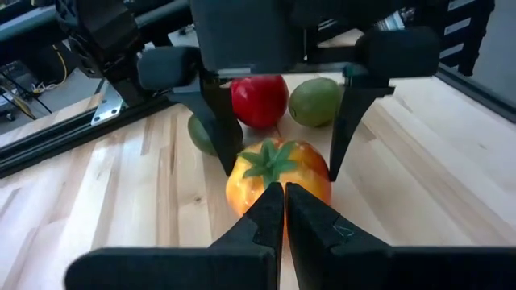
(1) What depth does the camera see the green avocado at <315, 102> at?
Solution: About 26.1 cm from the camera.
